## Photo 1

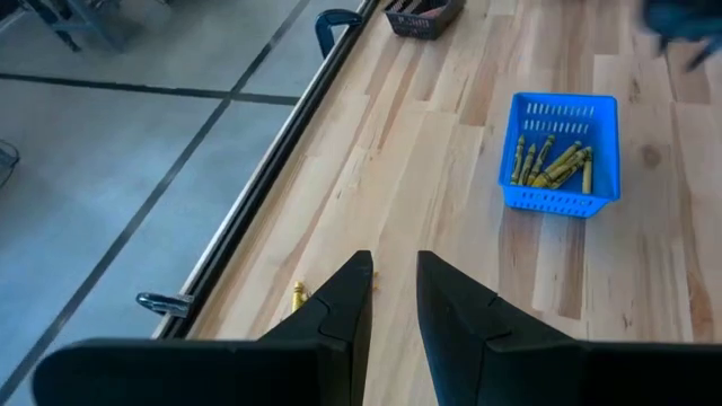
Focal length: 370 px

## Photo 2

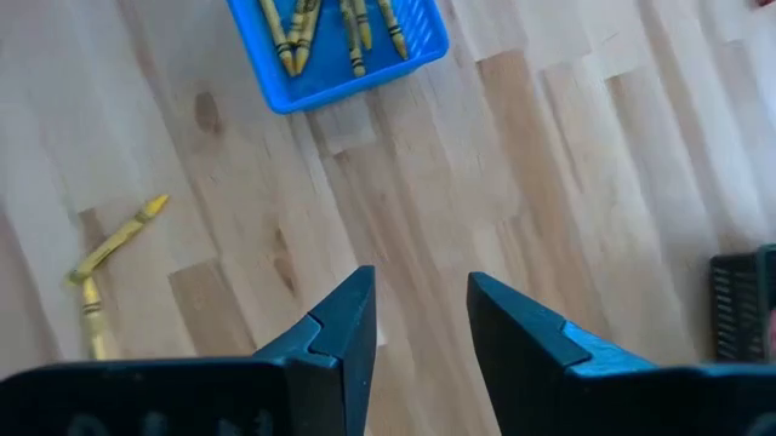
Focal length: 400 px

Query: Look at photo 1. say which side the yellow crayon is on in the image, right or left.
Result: right
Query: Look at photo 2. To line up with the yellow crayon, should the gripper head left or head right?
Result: left
